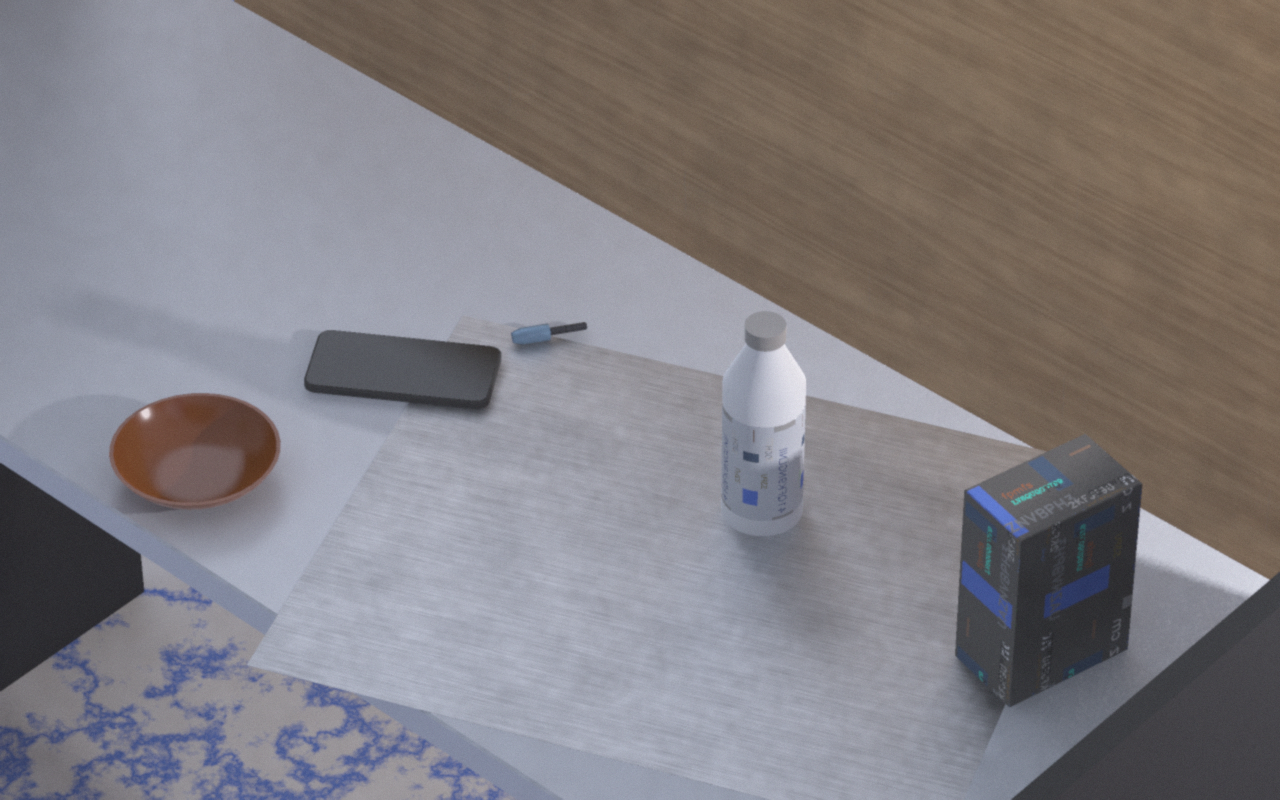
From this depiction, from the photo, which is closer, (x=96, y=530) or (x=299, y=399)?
(x=299, y=399)

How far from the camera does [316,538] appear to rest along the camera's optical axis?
11.467 feet

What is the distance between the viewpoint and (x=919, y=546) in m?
3.49

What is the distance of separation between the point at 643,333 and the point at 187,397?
361 millimetres

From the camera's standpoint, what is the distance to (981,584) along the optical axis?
10.906 feet

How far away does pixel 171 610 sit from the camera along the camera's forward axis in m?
4.63

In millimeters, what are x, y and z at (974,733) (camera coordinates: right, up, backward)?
(235, -234, -3338)

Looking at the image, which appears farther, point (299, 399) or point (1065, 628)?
point (299, 399)

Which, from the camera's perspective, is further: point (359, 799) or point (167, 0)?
point (359, 799)

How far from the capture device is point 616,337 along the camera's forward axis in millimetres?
3671

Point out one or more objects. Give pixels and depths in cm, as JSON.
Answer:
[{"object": "bottle", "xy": [763, 432], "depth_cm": 343.0}, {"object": "box", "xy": [1047, 569], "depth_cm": 329.0}]

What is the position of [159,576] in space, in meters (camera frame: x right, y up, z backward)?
(-0.472, -0.173, -4.663)

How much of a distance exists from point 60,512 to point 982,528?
1428 millimetres

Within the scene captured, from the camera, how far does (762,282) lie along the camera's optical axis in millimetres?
4037

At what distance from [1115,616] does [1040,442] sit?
0.53m

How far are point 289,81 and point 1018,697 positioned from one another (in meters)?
0.93

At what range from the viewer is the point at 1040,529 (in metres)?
3.26

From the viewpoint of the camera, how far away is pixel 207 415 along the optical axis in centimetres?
357.7
